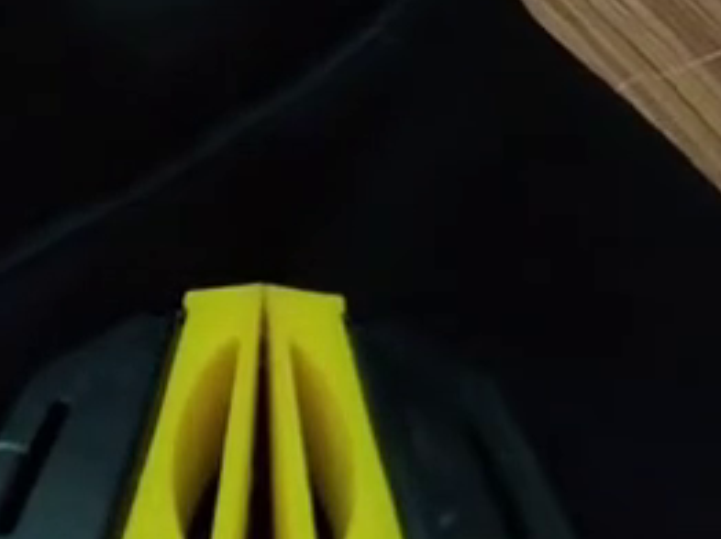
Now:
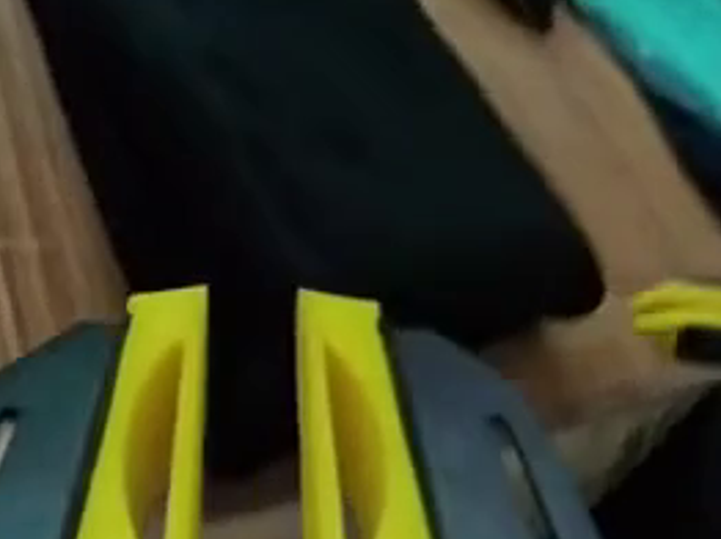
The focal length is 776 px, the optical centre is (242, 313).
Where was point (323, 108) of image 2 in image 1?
out of view
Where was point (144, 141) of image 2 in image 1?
out of view
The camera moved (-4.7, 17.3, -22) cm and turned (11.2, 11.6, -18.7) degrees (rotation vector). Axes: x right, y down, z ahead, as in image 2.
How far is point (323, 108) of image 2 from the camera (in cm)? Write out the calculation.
In image 1: out of view, so can't triangulate
Estimated depth: about 33.5 cm
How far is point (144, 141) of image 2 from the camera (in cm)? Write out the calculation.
In image 1: out of view, so can't triangulate
Estimated depth: about 29.4 cm
